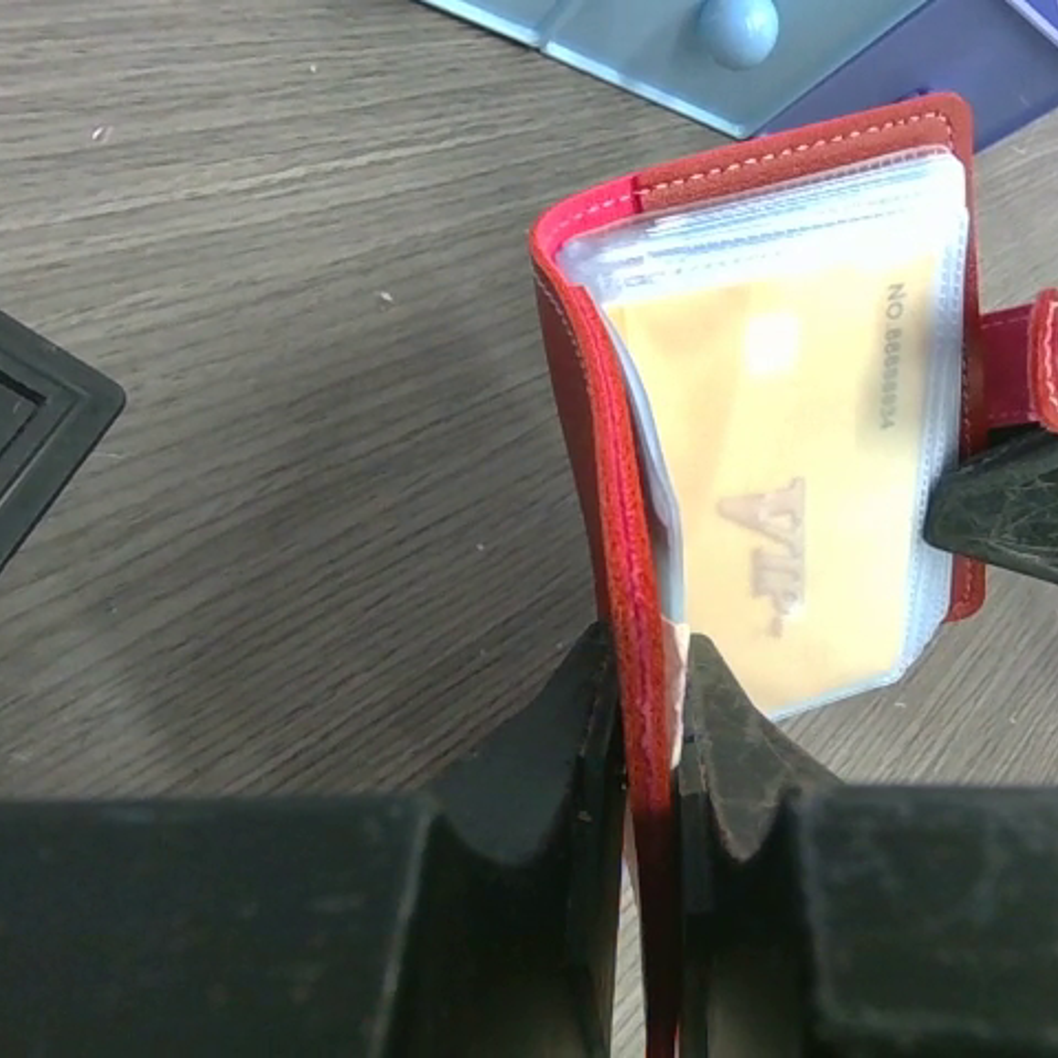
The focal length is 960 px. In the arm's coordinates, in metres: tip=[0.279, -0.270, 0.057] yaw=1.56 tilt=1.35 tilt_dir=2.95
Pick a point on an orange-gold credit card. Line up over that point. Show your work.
Orange-gold credit card: at (805, 474)
Going straight down, the gripper lands at: (497, 701)
Error right in the image ≈ 0.017 m
Error up in the image ≈ 0.027 m
Image right, in the arm's axes = (cos(yaw), sin(yaw)) = (cos(1.56), sin(1.56)) = (0.011, 1.000)
Image up, in the arm's axes = (-sin(yaw), cos(yaw)) = (-1.000, 0.011)
Move = error right · image right + error up · image up = 0.017 · (0.011, 1.000) + 0.027 · (-1.000, 0.011) = (-0.027, 0.017) m
New position = tip + move = (0.279, -0.270) + (-0.027, 0.017) = (0.252, -0.253) m
Distance to move = √((-0.027)² + 0.017²) = 0.032 m
Already lined up (within 0.02 m)? 0.032 ≥ 0.02, so no
